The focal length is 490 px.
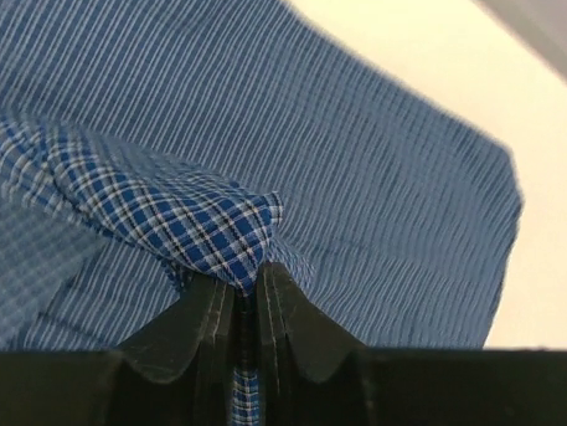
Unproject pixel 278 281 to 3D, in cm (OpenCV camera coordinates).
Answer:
(-0.1, 1.6, 11.7)

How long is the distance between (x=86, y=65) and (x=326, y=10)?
18.9 centimetres

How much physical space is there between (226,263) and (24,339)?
8.97 inches

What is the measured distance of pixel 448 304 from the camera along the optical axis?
1.437 ft

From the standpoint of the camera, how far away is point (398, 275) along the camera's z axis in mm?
410

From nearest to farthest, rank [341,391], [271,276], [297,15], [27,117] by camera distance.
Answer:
[341,391], [271,276], [27,117], [297,15]

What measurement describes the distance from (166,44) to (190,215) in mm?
222

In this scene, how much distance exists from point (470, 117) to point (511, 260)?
5.68 inches

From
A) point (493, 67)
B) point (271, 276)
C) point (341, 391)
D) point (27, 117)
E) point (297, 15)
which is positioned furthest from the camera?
point (493, 67)

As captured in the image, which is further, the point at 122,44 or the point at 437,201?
the point at 437,201

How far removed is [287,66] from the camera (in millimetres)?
356

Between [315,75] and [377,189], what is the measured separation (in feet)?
0.336

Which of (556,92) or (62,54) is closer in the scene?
(62,54)

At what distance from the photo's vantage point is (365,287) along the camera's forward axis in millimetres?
398

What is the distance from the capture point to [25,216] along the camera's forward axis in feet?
0.918

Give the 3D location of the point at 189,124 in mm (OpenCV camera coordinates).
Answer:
(-64, -60, 328)

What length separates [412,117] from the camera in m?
0.406

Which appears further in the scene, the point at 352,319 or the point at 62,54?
the point at 352,319

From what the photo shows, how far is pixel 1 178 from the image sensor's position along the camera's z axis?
25.1 centimetres

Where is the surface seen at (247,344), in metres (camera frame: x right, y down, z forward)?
(-0.009, 0.032, 0.121)

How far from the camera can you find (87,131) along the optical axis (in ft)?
0.962

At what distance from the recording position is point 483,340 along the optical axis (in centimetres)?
46.2

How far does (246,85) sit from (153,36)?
0.235ft
